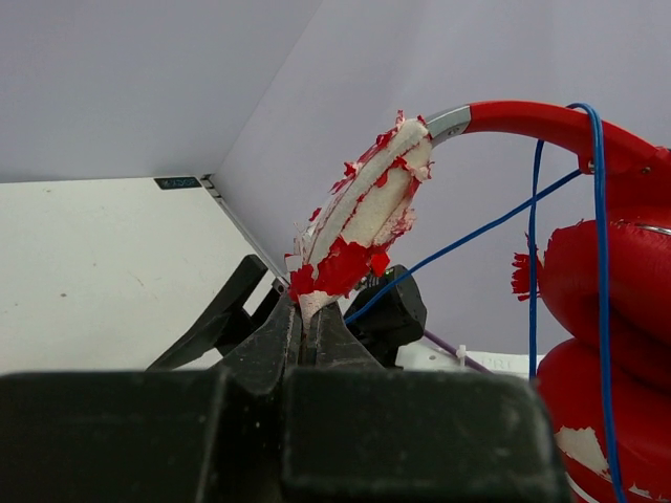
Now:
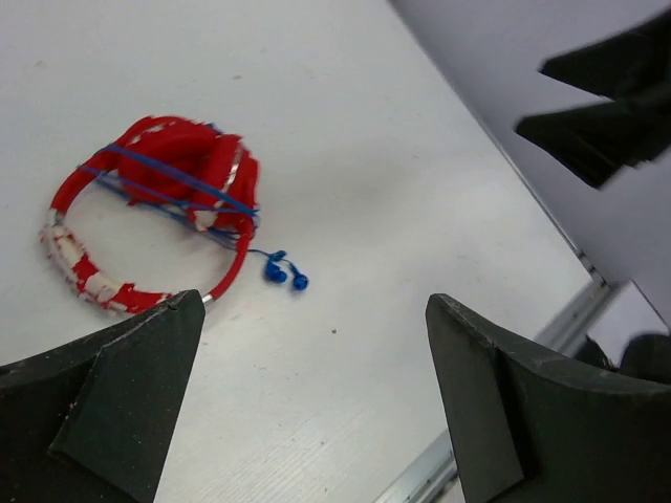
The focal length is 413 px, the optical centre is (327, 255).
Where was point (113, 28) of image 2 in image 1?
out of view
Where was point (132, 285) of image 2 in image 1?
out of view
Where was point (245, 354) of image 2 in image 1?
out of view
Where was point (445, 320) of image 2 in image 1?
on the gripper
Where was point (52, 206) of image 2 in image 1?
out of view
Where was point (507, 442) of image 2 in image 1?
on the gripper
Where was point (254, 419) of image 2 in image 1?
out of view
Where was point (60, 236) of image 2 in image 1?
out of view
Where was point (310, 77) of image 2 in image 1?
[152, 279]
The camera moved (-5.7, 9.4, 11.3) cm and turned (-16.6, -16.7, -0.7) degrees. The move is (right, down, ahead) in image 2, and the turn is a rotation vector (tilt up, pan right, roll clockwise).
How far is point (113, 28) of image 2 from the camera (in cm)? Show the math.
In image 1: out of view, so can't triangulate
Depth by eye ~ 49.0 cm
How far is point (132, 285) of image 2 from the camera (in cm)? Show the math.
In image 1: out of view, so can't triangulate
Depth by eye ~ 35.5 cm
